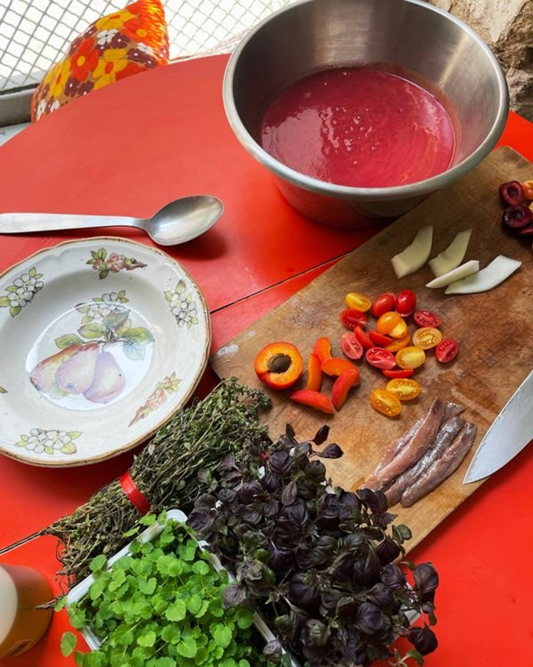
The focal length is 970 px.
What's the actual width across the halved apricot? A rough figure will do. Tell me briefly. In reality, the halved apricot is 4cm wide.
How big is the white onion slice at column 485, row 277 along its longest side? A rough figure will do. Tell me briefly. Measured end to end, the white onion slice at column 485, row 277 is approximately 7cm.
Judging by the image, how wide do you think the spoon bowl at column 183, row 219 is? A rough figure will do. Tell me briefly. The physical width of the spoon bowl at column 183, row 219 comes out to 4cm.
